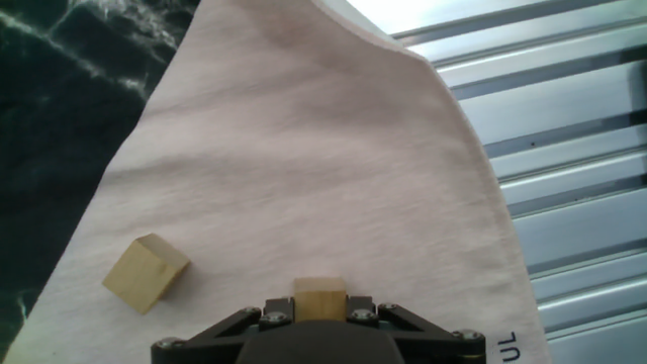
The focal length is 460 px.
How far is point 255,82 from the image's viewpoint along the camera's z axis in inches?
10.94

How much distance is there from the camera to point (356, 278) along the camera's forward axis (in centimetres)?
28.0

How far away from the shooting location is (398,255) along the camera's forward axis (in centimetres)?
28.1

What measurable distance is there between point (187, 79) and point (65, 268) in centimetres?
13.5

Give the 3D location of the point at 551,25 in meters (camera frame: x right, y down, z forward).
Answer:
(0.141, -0.095, 0.287)

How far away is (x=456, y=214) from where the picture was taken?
280 millimetres

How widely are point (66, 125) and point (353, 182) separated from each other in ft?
0.58

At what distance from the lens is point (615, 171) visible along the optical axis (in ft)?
0.95

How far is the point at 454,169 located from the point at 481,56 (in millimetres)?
74

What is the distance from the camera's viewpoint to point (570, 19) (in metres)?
0.29

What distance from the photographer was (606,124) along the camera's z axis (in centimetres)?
28.8

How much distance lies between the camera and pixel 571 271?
28.8 cm

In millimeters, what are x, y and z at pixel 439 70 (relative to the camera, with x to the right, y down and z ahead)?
(70, -67, 286)

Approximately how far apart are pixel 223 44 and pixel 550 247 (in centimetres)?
23.8

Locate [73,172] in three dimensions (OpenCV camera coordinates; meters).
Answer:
(-0.152, -0.003, 0.275)

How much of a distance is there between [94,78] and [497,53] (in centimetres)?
24.7

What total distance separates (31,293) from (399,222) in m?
0.23

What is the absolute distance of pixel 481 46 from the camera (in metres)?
0.29
